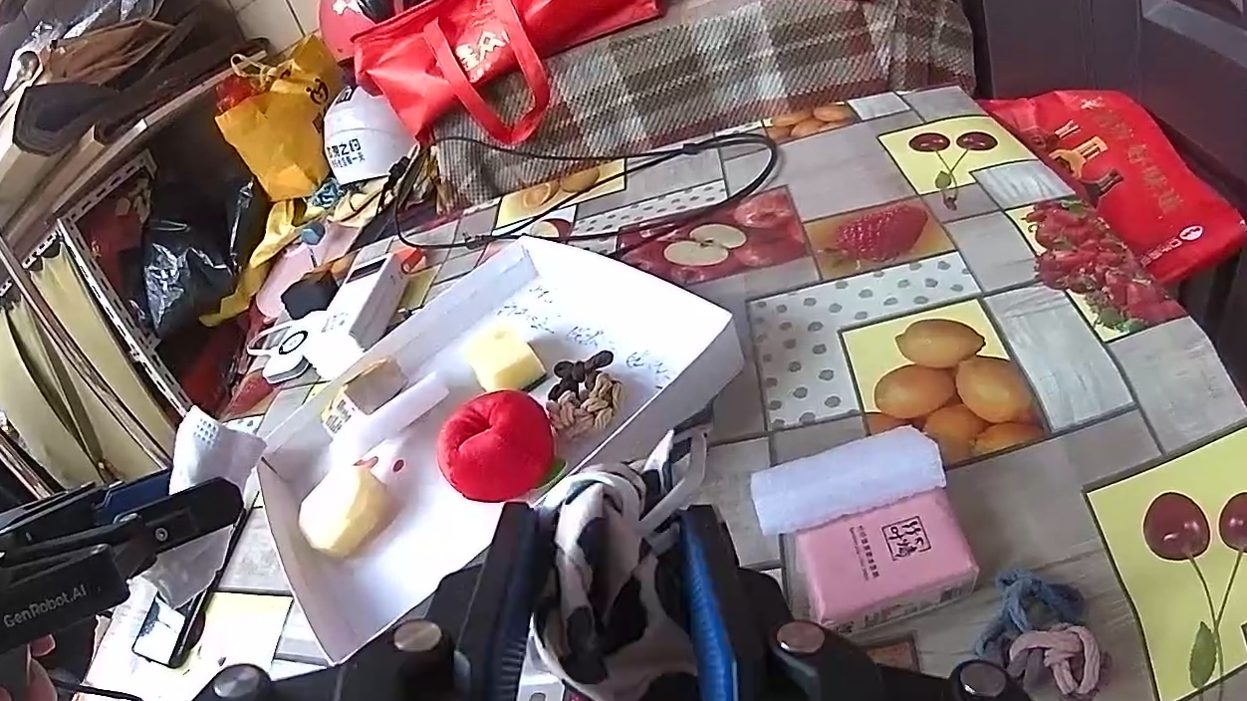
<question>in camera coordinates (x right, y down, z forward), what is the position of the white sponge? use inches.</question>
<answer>(4.2, 2.1, 10.0)</answer>
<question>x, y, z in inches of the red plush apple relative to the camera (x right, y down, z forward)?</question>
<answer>(-2.5, 1.8, 13.3)</answer>
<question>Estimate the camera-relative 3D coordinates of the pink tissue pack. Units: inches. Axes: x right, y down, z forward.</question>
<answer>(4.5, 3.2, 9.0)</answer>
